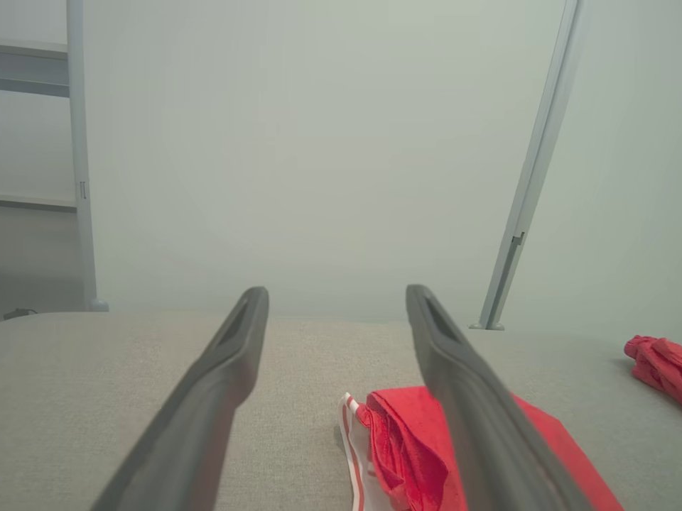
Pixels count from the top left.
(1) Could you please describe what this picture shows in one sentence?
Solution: Two gray gripper fingers reach over a gray-beige surface with a crumpled red cloth that has a white, red-striped part, while another bundle of red fabric lies at the right edge in front of pale panels.
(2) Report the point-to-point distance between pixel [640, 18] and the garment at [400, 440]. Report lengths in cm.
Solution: About 108.2 centimetres.
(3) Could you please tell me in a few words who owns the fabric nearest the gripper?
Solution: The photo can't show that.
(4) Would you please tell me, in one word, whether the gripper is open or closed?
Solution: Open
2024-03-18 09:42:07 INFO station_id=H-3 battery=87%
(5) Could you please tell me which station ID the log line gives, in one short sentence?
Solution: The station ID is H-3.
